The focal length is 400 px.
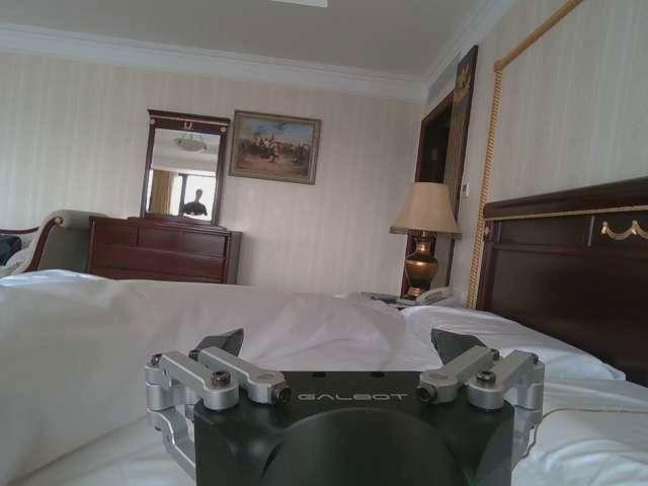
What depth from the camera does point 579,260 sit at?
1303 mm

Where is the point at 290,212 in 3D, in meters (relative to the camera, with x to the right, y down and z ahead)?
(-0.269, -0.318, 3.716)

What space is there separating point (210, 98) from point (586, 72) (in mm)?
3069

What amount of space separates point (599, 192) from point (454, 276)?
1.324 meters

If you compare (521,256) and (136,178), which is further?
(136,178)

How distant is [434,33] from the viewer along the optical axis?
2.911 meters

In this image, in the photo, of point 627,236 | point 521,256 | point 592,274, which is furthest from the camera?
point 521,256

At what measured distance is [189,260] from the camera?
322.5cm

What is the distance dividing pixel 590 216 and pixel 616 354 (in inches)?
16.92

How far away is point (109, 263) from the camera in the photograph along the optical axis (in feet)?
10.494

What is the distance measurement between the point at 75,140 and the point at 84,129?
0.437ft

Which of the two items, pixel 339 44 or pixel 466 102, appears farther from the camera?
pixel 339 44

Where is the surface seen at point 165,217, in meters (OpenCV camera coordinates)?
(-1.411, -0.267, 3.644)

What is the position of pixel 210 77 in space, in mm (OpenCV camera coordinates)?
(-1006, -1562, 3650)

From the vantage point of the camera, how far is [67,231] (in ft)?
10.102

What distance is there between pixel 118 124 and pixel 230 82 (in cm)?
109.8

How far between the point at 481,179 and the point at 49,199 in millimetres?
3702

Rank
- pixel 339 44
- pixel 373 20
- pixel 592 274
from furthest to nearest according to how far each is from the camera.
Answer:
pixel 339 44 > pixel 373 20 > pixel 592 274

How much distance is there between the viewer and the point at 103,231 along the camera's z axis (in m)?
3.194

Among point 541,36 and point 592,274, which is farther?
point 541,36

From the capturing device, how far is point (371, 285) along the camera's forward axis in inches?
147.83

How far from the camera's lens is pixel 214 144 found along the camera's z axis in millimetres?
3627

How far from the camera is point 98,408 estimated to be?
431 mm
